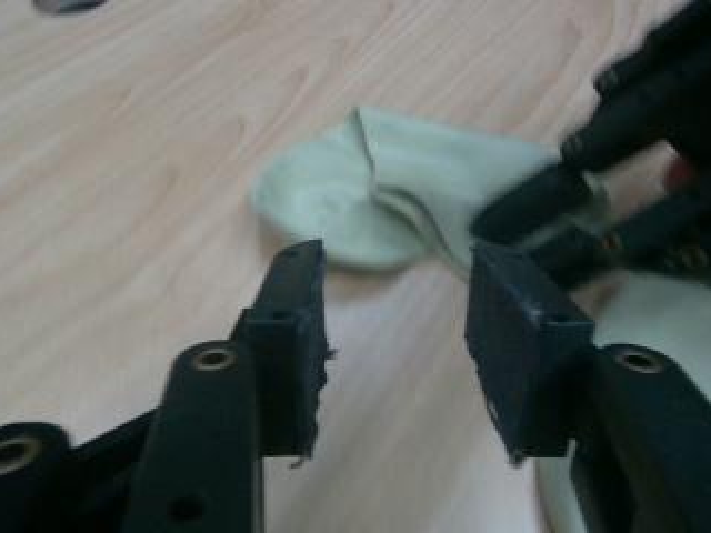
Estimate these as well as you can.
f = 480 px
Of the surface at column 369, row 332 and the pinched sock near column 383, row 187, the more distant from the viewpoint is the pinched sock near column 383, row 187.
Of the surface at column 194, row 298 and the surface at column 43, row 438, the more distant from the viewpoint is the surface at column 194, row 298.
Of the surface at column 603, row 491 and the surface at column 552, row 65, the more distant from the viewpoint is the surface at column 552, row 65.
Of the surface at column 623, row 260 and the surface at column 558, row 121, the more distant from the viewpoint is the surface at column 558, row 121.
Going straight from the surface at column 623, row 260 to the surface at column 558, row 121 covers 121 mm.
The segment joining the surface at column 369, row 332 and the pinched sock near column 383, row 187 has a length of 64 mm.
